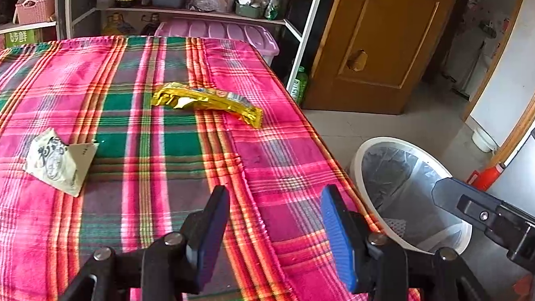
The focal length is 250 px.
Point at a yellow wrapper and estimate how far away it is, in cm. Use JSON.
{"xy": [207, 101], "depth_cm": 25.7}
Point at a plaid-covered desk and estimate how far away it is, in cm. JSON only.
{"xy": [286, 156], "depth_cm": 25.6}
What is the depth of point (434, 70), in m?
2.468
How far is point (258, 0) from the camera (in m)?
1.084
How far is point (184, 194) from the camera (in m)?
0.190
